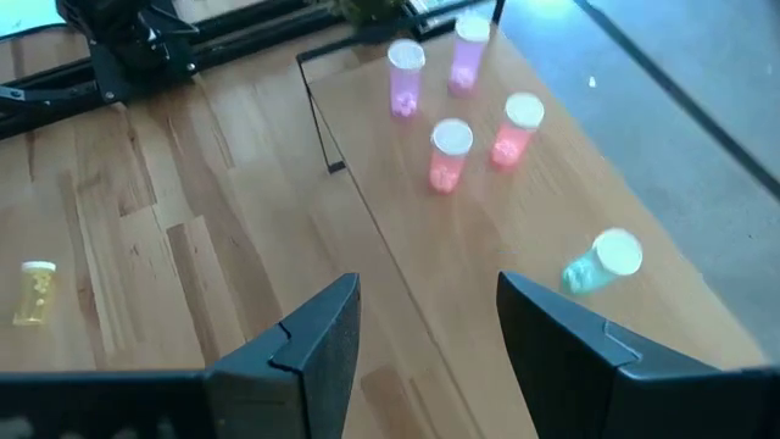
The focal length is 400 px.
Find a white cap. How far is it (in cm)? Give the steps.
Position in the image: (453, 135)
Edge pixels: (432, 137), (472, 137)
Span in pixels = 472 - 432 = 40 px
Real span ≈ 2.7 cm
Depth = focal length × real span / span in pixels = 400 × 2.7 / 40 = 27.0 cm
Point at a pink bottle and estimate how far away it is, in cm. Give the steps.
Position in the image: (524, 109)
Edge pixels: (500, 126), (531, 136)
Span in pixels = √((531 - 500)² + (136 - 126)²) = 33 px
Real span ≈ 2.3 cm
Depth = focal length × real span / span in pixels = 400 × 2.3 / 33 = 27.9 cm
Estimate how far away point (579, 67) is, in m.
1.686
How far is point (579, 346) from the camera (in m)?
0.068
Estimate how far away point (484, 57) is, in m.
0.377
